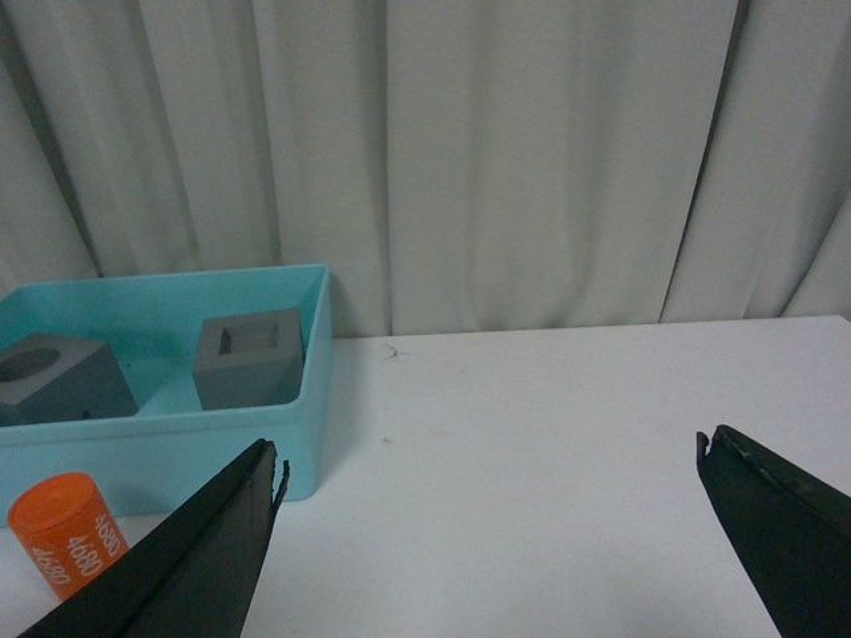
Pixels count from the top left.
<question>After flipping this image so top swaps with bottom, is the cylinder at (60,533) on the right or left?</question>
<answer>Left.</answer>
<question>Would a rule saying the gripper must be to the left of the cylinder at (60,533), in the camera's view, be satisfied?</question>
<answer>No.</answer>
<question>Say the box at (161,459) is blown rightward. Does it drift toward the edge or the middle of the image?</question>
<answer>The middle.</answer>
